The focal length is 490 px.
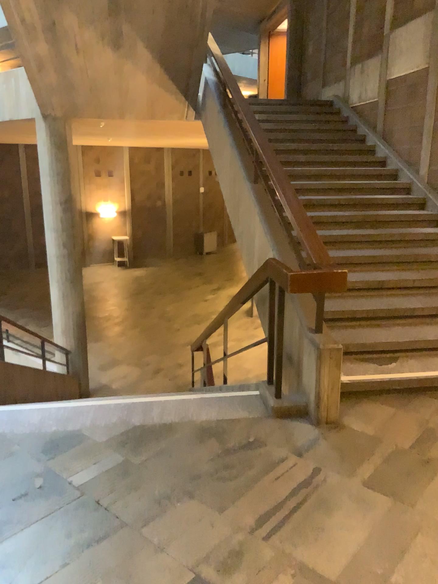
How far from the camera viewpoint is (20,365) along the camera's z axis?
4.60 m

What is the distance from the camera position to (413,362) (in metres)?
3.41

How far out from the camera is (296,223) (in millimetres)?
3291

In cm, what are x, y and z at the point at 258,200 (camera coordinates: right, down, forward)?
(35, -74, 425)

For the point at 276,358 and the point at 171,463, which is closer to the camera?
the point at 171,463

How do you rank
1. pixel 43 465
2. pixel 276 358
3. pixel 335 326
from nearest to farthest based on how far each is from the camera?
pixel 43 465, pixel 276 358, pixel 335 326

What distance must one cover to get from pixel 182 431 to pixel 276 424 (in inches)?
21.5

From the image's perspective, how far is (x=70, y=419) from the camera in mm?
2918

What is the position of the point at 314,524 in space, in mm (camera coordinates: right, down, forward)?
(413, 1021, 2084)

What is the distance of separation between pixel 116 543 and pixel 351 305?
2520 millimetres

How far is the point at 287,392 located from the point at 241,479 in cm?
91

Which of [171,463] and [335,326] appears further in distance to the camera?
[335,326]

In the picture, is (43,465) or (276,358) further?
(276,358)

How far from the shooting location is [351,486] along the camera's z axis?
234 centimetres

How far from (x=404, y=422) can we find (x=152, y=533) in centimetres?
166

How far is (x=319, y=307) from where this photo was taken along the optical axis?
3.18 meters

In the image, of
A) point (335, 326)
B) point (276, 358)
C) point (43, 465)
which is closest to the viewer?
point (43, 465)

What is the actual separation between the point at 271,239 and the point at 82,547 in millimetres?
2644

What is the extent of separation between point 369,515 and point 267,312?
1866mm

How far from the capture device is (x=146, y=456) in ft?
8.41

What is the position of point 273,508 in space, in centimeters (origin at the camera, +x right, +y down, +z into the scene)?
(25, 100, 218)

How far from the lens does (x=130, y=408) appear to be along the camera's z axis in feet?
9.95

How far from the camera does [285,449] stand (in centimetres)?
263
